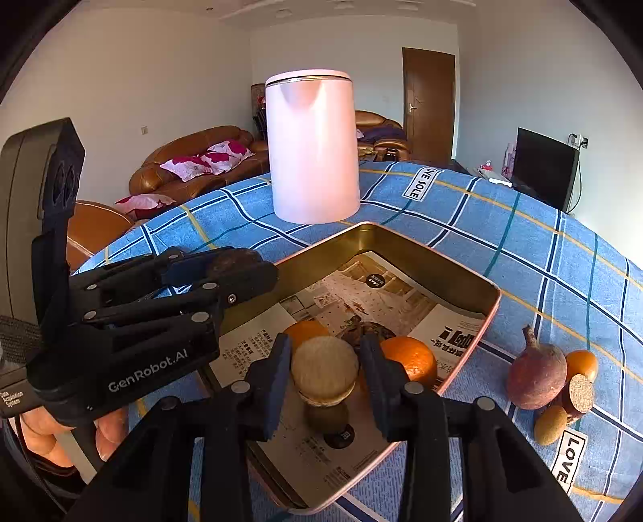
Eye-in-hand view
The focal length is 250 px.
Operator: At what distance from the camera does the tin at (492, 312) appear? In mm, please. Number only.
Robot: 136
